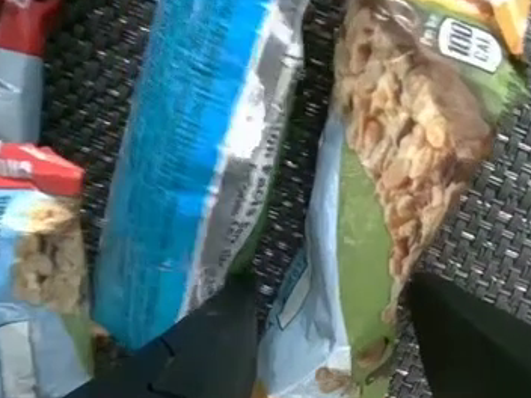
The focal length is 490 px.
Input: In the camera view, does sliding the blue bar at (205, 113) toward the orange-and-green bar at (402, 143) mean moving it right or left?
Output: right
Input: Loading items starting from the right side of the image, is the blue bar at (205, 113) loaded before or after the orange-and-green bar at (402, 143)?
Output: after
